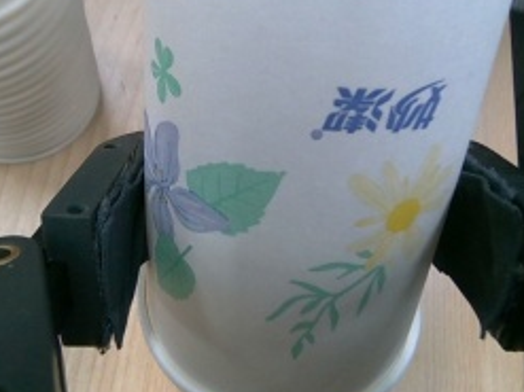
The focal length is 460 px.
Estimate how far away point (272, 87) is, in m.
0.059
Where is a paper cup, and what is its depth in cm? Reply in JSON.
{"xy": [327, 7], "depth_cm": 5.3}
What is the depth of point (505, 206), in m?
0.075
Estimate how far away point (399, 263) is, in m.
0.076
